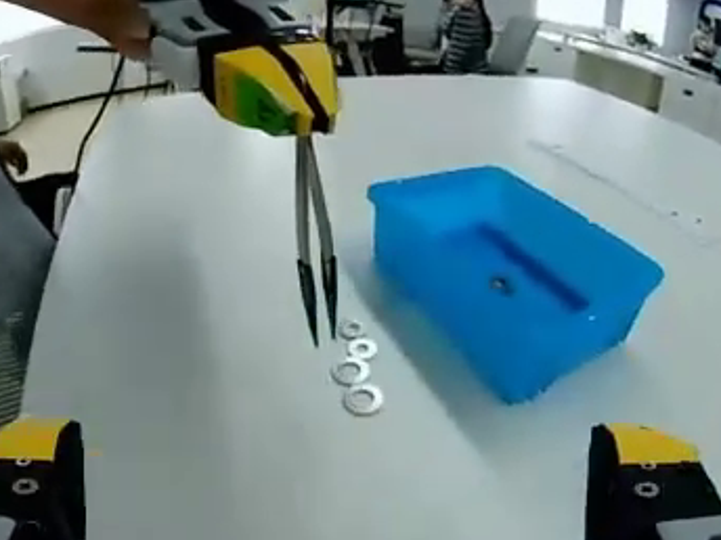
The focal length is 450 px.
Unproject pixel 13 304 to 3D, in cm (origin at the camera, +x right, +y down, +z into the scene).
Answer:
(-25.9, 3.3, 25.8)

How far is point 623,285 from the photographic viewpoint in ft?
0.80

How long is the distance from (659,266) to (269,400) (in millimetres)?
231

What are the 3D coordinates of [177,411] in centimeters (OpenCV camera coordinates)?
(-8.8, 7.1, 19.6)

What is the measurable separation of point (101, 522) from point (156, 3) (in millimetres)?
250

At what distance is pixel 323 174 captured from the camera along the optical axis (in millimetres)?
436

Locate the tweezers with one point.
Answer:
[304,243]

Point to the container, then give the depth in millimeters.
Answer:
(518, 273), 303 millimeters

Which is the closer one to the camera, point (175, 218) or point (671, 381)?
point (671, 381)

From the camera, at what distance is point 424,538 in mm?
152

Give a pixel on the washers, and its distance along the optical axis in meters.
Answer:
[355, 363], 0.232 meters

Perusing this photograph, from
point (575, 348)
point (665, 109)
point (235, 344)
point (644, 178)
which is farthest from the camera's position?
point (665, 109)

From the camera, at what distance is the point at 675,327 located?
0.836ft

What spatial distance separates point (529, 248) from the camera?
1.040 ft

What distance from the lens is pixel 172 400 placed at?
200 millimetres

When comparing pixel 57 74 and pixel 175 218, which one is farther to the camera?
pixel 57 74

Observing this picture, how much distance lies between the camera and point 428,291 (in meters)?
0.26

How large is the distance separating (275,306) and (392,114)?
0.47 m

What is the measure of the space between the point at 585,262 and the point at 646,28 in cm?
699.1

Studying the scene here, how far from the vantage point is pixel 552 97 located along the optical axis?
86.4 cm
